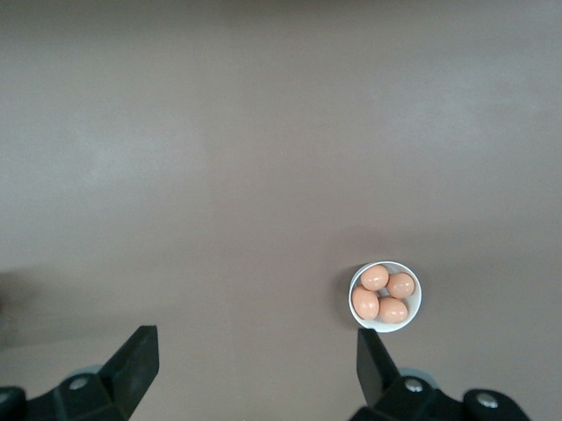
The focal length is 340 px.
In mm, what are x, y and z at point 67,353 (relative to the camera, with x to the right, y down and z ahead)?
(-376, 248, 586)

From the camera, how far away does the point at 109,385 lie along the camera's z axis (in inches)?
4.41

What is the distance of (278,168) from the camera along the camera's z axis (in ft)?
1.856

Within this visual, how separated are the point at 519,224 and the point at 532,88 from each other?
0.760 ft

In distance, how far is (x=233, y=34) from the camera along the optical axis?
1.777ft

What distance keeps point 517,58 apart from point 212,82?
19.88 inches

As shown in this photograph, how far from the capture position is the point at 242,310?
0.588 meters

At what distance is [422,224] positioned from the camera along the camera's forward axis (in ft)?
1.909

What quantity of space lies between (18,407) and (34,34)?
2.087 ft

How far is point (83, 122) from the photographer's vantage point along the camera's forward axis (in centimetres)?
54.9

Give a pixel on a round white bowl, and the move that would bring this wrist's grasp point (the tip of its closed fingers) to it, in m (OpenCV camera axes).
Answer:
(386, 297), offset (0.182, 0.083, 0.397)

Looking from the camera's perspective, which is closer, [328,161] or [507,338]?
[328,161]

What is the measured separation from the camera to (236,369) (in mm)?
598

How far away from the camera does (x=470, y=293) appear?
0.596 meters

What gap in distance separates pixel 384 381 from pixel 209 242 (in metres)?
0.489

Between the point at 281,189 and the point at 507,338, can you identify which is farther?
the point at 507,338

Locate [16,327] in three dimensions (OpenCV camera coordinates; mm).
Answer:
(-459, 199, 580)
